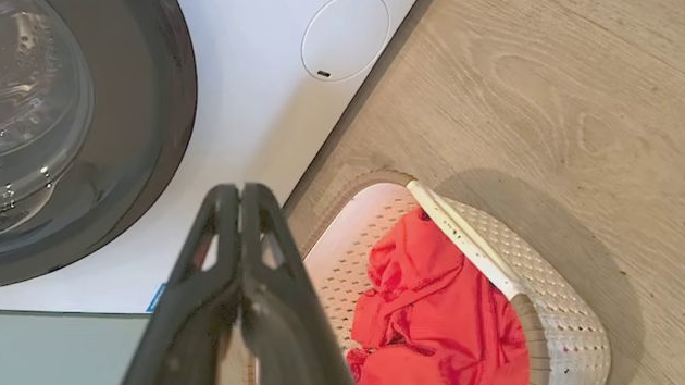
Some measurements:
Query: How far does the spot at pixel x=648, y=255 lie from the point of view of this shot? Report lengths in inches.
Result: 18.2
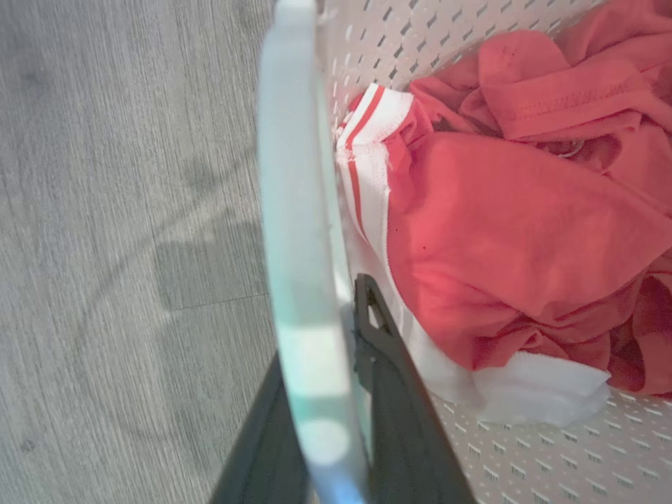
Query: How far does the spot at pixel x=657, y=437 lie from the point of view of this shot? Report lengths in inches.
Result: 5.9
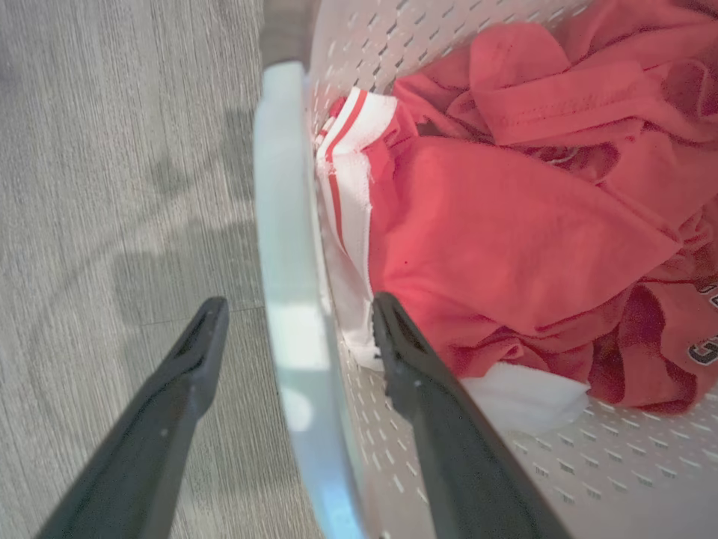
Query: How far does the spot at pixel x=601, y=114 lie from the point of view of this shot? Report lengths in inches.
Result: 6.8
